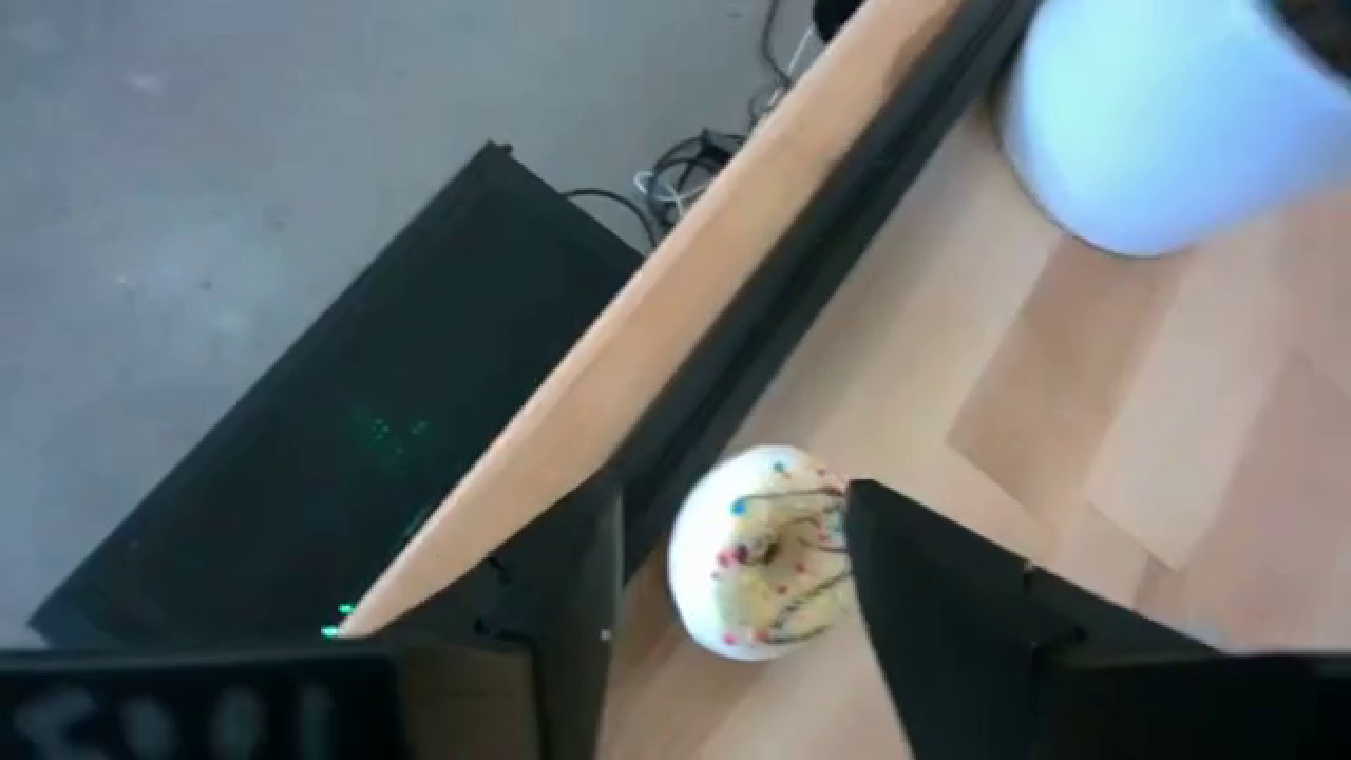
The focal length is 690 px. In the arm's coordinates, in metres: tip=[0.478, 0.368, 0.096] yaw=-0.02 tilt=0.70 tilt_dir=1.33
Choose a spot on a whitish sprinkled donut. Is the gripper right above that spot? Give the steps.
Whitish sprinkled donut: at (765, 575)
Spot straight below the gripper: (699, 532)
Error right in the image ~ 0.014 m
Error up in the image ~ -0.009 m
Image right, in the arm's axes = (cos(yaw), sin(yaw)) = (cos(-0.02), sin(-0.02)) = (1.000, -0.020)
Image up, in the arm's axes = (-sin(yaw), cos(yaw)) = (0.020, 1.000)
Move = error right * image right + error up * image up = 0.014 * (1.000, -0.020) + (-0.009) * (0.020, 1.000) = (0.014, -0.009) m
Goal = tip + move = (0.478, 0.368) + (0.014, -0.009) = (0.492, 0.359) m
Length of the move = sqrt(0.014**2 + (-0.009)**2) = 0.017 m
Lined up (within 0.02 m)? 0.017 < 0.02, so yes
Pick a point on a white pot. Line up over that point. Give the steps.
White pot: at (1151, 127)
Spot straight below the gripper: (699, 532)
Error right in the image ~ 0.122 m
Error up in the image ~ 0.106 m
Image right, in the arm's axes = (cos(yaw), sin(yaw)) = (cos(-0.02), sin(-0.02)) = (1.000, -0.020)
Image up, in the arm's axes = (-sin(yaw), cos(yaw)) = (0.020, 1.000)
Move = error right * image right + error up * image up = 0.122 * (1.000, -0.020) + 0.106 * (0.020, 1.000) = (0.124, 0.104) m
Goal = tip + move = (0.478, 0.368) + (0.124, 0.104) = (0.602, 0.472) m
Length of the move = sqrt(0.124**2 + 0.104**2) = 0.162 m
Lined up before moving (within 0.02 m)? 0.162 >= 0.02, so no
